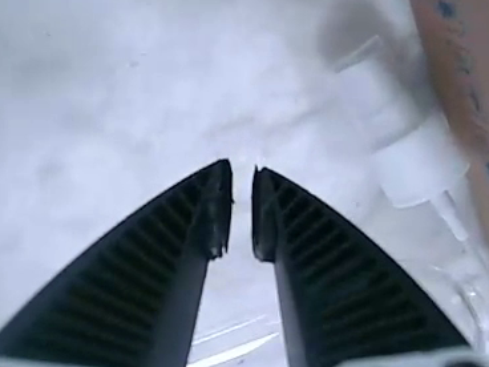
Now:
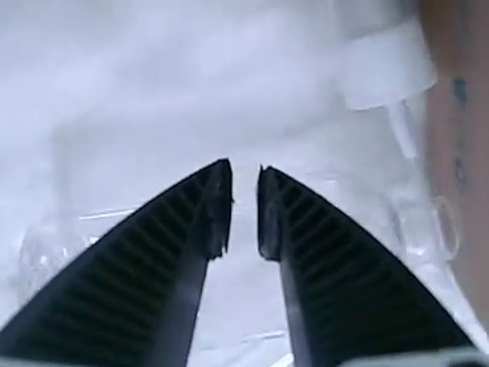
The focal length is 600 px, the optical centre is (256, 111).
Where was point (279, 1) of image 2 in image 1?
[307, 125]
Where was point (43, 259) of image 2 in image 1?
out of view
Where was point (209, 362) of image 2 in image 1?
out of view
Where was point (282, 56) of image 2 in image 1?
[321, 172]
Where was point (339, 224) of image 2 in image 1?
on the gripper
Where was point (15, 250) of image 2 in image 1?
out of view
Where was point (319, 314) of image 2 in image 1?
on the gripper
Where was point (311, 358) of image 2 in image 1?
on the gripper
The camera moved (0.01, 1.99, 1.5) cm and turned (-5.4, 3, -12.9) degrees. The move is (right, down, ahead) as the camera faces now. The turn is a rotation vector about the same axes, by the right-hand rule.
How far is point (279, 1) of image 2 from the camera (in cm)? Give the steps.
Same point in image 1: (307, 125)
Lens distortion: small
Without the rotation = (307, 125) rotated by (5.4, -3, 12.9) degrees = (278, 76)
Disparity in y = 76 − 1 = 75 px
Pixels from centre = 76 − 111 = -35 px
Depth = (focal length × move down − pixels from centre × move ahead) / disparity = (600 × 1.99 − (-35) × 1.5) / 75 = (1194 − (-52.5)) / 75 = 1246.5 / 75 = 16.6 cm
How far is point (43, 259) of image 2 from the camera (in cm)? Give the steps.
Same point in image 1: out of view, so can't triangulate
Estimated depth ≈ 18.8 cm
